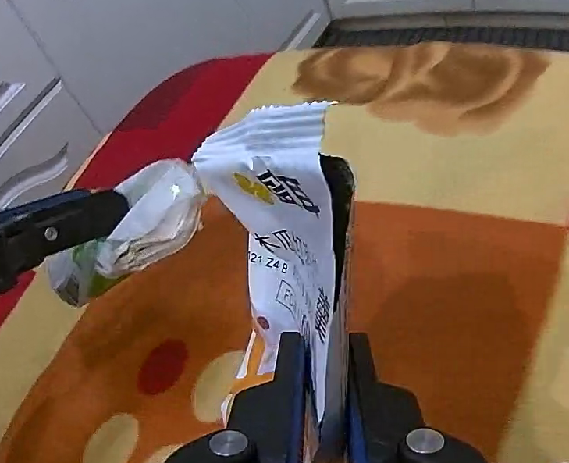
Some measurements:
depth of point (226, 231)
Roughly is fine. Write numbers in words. Twenty-eight centimetres
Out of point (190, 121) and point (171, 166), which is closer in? Point (171, 166)
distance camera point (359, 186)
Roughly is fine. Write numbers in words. Twenty-six centimetres
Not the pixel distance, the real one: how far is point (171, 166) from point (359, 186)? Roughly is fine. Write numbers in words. Eleven centimetres
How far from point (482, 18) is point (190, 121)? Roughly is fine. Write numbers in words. One hundred fifteen centimetres
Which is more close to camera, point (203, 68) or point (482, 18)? Point (203, 68)
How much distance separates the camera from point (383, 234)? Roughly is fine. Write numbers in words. Twenty-four centimetres
